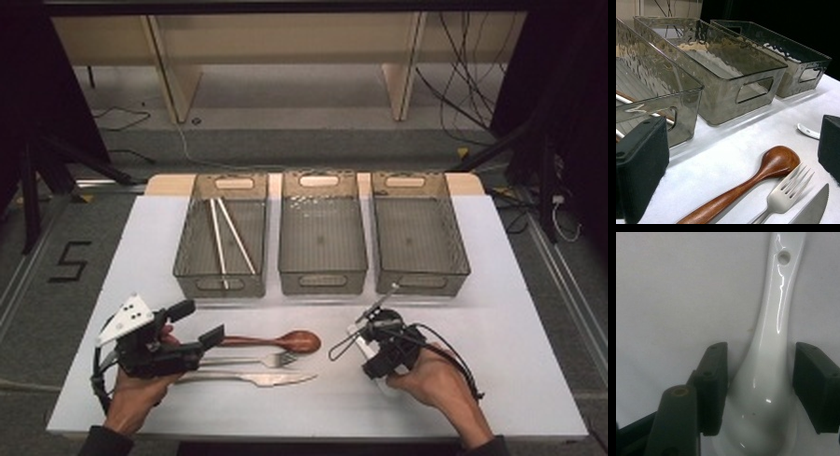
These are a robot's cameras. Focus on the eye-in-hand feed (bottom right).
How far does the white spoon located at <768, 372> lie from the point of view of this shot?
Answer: Roughly 8.9 cm.
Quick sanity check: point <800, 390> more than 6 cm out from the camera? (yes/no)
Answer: Yes.
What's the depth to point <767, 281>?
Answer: Roughly 10.6 cm.
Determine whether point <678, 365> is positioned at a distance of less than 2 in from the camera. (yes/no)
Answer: No.
